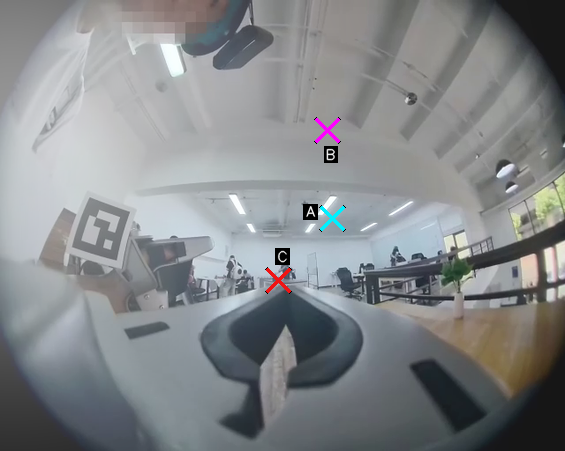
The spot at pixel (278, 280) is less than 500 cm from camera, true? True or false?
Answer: True.
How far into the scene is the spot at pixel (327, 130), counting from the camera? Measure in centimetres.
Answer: 193 cm.
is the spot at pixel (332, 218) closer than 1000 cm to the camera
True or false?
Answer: True.
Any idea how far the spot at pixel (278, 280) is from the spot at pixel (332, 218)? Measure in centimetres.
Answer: 375 cm.
